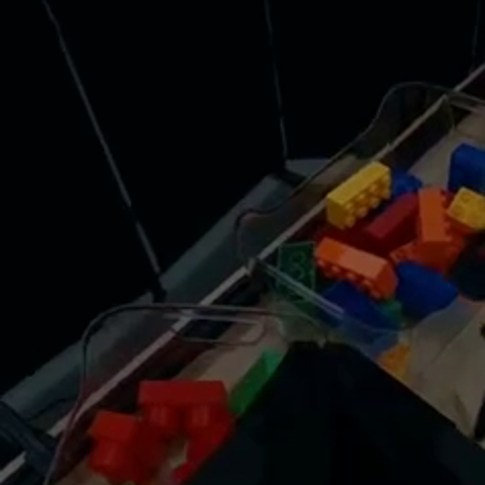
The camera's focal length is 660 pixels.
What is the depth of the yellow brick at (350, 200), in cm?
61.7
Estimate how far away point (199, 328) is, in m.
0.556
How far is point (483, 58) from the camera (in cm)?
73.8
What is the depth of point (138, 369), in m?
0.530
